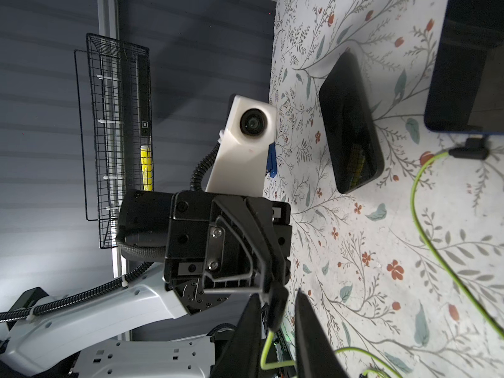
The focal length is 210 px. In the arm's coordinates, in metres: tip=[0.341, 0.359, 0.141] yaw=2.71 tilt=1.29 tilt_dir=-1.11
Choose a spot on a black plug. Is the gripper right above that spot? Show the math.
Black plug: at (276, 309)
Where the gripper would land: (281, 306)
Offset right in the picture ≈ 0.001 m
Offset up in the picture ≈ 0.000 m
Picture right, in the arm's axes = (cos(yaw), sin(yaw)) = (cos(2.71), sin(2.71)) = (-0.908, 0.418)
Picture up, in the arm's axes = (-sin(yaw), cos(yaw)) = (-0.418, -0.908)
Move = offset right × picture right + offset up × picture up = 0.001 × (-0.908, 0.418) + 0.000 × (-0.418, -0.908) = (-0.001, 0.000) m
Target = tip + move = (0.341, 0.359) + (-0.001, 0.000) = (0.340, 0.359) m
Length of the move = √((-0.001)² + 0.000²) = 0.001 m
Lined up (within 0.02 m)? 0.001 < 0.02, so yes
